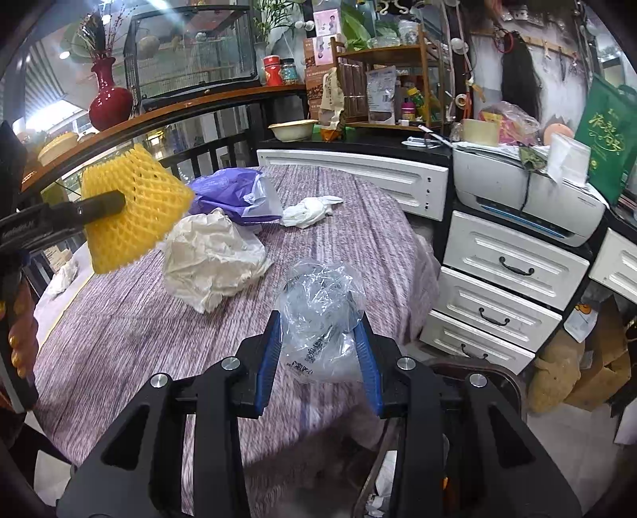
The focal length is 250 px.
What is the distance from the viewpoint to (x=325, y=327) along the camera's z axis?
0.356 ft

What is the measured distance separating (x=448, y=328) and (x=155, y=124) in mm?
1319

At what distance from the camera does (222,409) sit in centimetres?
5.6

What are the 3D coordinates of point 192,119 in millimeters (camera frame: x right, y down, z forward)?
(-790, -856, 1185)

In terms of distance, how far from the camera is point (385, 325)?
188 millimetres

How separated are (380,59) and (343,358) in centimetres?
97.4

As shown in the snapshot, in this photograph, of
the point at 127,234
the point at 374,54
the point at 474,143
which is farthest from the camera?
the point at 374,54

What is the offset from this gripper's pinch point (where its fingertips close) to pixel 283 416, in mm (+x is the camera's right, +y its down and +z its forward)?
(-25, 66, 4)

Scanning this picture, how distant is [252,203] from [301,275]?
181mm

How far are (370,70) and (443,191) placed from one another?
573 mm

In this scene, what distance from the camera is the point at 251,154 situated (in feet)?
4.992

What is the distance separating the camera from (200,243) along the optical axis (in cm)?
20.2

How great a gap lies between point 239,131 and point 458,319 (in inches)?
64.62

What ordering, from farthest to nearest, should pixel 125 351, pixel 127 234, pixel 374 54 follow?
pixel 374 54, pixel 125 351, pixel 127 234

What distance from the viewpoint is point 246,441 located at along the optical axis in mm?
118

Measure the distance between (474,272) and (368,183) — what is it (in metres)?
0.409

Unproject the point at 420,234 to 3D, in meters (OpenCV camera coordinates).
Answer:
(0.293, -0.070, 0.672)

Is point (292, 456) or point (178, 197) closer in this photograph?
point (292, 456)

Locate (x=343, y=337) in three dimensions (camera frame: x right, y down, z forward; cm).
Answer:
(1.1, 3.7, 10.9)

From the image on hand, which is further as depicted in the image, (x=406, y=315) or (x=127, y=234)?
(x=406, y=315)

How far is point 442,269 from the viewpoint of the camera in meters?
0.656

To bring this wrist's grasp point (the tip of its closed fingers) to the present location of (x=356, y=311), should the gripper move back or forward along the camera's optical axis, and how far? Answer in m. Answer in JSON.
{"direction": "back", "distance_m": 0.018}

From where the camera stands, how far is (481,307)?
0.603 m

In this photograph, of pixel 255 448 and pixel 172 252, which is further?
pixel 172 252

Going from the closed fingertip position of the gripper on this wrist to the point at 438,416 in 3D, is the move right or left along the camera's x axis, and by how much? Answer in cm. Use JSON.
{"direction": "right", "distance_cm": 3.2}

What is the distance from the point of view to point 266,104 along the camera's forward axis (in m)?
1.274

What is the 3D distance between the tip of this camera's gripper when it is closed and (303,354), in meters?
0.022
